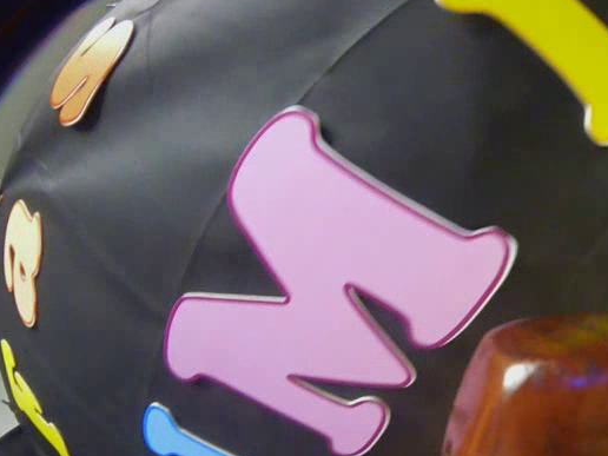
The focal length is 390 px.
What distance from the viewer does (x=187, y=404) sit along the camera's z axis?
1.475 feet

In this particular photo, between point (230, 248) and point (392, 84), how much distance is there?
239 millimetres

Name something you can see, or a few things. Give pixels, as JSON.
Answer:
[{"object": "wooden spoon", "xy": [560, 443]}]

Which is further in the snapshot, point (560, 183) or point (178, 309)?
point (178, 309)

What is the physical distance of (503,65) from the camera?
31.3 cm

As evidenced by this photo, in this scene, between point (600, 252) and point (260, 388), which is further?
point (260, 388)

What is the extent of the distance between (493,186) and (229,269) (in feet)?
0.93

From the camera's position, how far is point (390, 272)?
0.35 metres

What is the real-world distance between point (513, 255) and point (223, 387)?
1.238ft

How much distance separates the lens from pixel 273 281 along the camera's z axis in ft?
1.27

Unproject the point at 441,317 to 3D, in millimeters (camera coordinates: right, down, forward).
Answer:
(136, 102, 348)

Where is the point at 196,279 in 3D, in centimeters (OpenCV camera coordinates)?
(-12.5, 5.6, 41.5)

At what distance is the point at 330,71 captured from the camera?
35.8 cm

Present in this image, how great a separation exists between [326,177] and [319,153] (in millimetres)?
27

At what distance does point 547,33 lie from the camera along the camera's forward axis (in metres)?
0.29

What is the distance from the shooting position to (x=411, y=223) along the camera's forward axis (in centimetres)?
34.4

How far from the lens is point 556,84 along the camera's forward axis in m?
0.30
